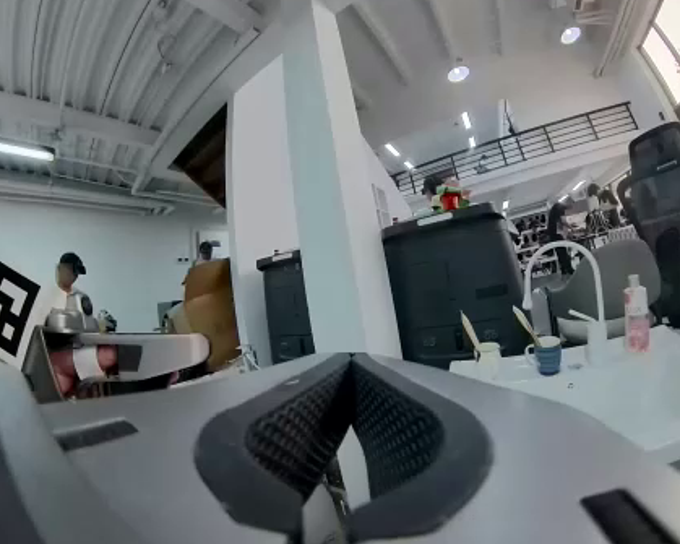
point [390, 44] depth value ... 150.3in
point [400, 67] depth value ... 173.6in
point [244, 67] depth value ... 51.3in
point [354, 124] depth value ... 36.2in
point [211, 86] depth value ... 56.1in
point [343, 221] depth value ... 29.5in
